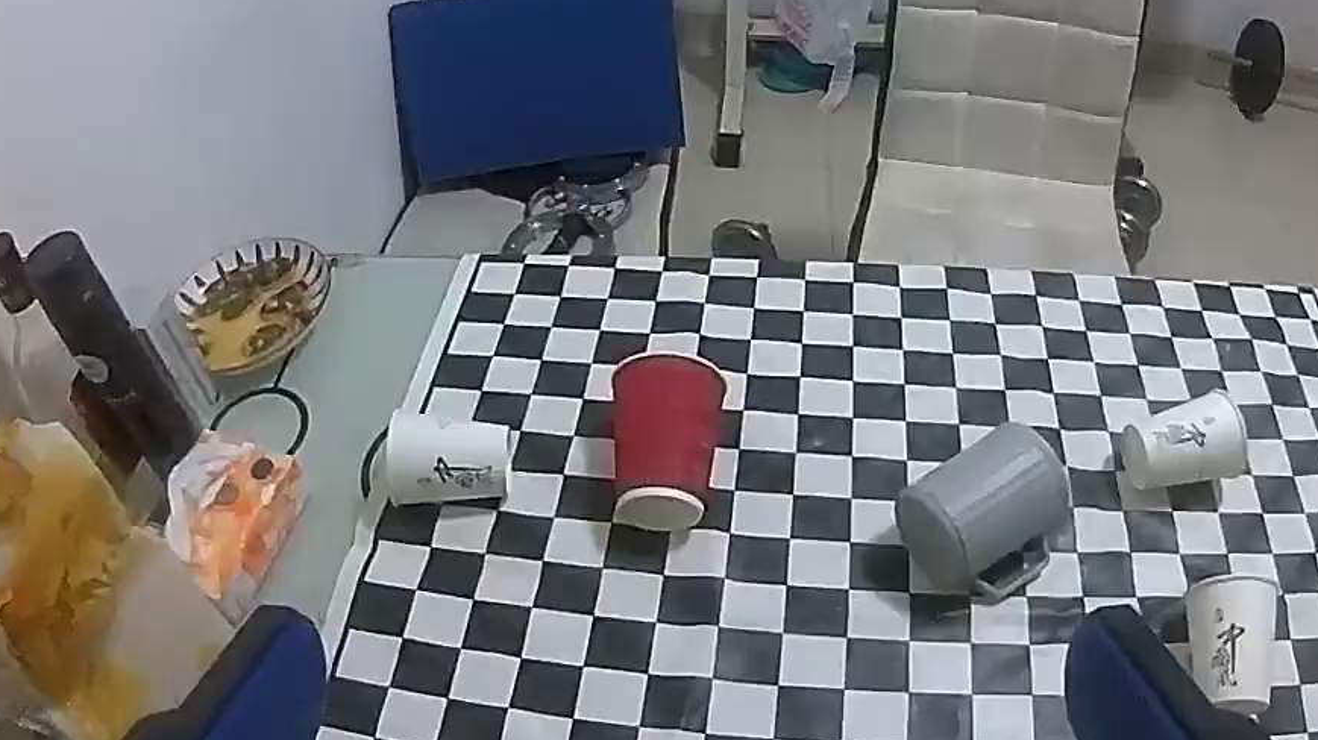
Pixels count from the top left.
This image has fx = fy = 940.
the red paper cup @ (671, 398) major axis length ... 13 cm.
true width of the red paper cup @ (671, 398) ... 8 cm.
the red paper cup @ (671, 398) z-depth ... 68 cm.
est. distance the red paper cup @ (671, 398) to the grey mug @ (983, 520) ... 24 cm.
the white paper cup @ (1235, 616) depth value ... 54 cm.
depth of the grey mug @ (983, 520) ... 60 cm.
